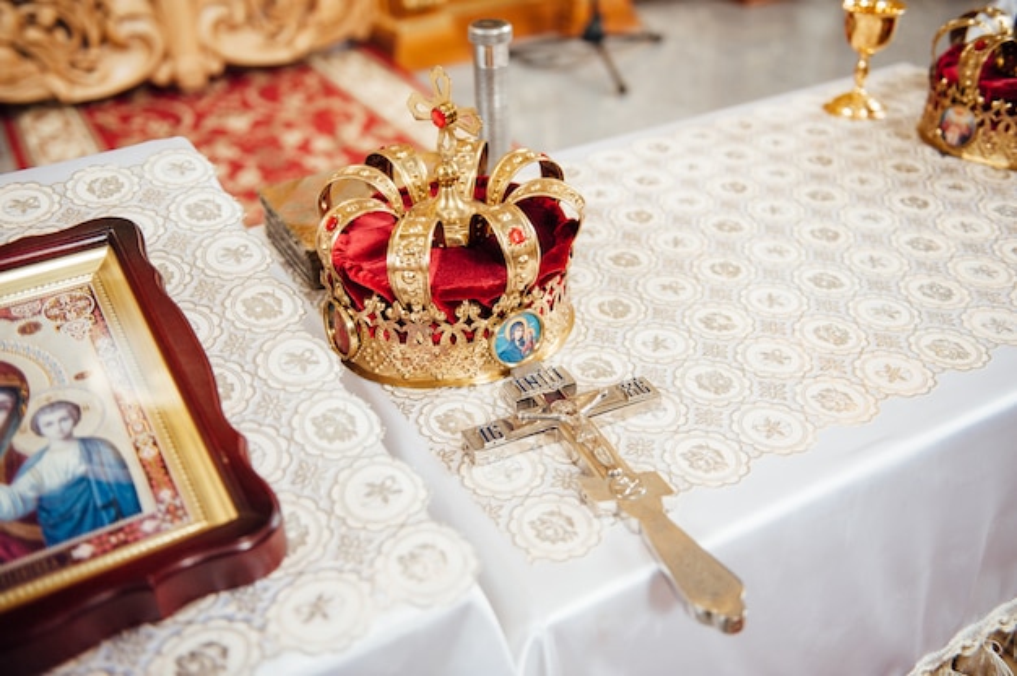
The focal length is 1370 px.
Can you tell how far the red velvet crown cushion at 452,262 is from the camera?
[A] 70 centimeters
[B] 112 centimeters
B
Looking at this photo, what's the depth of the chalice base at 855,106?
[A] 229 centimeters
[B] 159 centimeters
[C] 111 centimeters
B
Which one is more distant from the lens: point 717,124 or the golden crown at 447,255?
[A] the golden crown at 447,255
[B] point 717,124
B
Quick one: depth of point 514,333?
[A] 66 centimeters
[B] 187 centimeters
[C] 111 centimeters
C
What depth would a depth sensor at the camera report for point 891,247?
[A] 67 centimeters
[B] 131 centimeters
B
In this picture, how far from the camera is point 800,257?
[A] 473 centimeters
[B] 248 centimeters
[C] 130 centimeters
C
